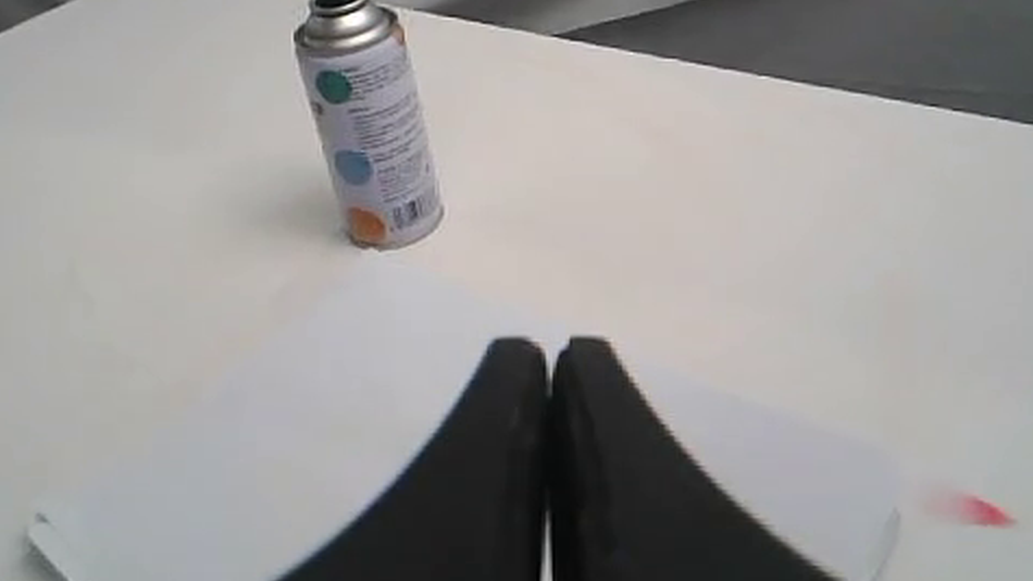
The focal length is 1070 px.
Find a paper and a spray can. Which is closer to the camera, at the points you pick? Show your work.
Paper: at (183, 529), depth ≈ 46.3 cm
Spray can: at (353, 57), depth ≈ 56.1 cm
Depths: 46.3 < 56.1
Closer to the camera: paper
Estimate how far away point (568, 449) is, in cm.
9.3
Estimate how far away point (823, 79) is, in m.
1.01
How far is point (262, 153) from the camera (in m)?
0.75
